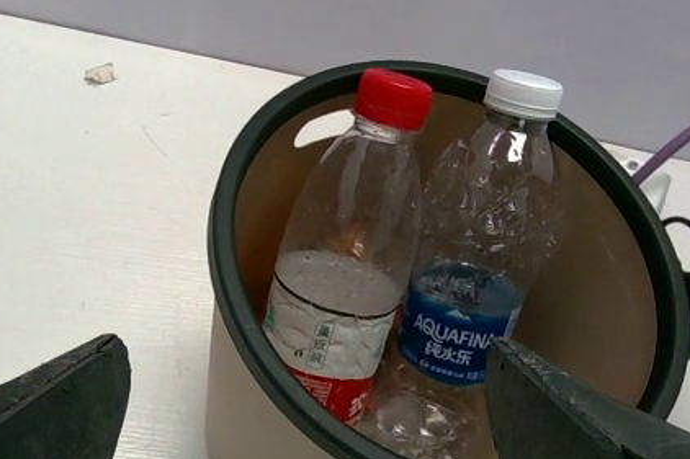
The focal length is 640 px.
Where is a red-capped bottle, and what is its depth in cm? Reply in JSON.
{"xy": [349, 242], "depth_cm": 28.6}
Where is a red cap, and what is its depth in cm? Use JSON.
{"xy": [393, 98], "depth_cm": 26.4}
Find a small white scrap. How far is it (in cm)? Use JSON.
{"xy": [98, 75], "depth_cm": 56.1}
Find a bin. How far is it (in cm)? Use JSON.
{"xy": [607, 311], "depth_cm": 29.5}
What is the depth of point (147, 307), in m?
0.47
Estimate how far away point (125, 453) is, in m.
0.41
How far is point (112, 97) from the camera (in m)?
0.55
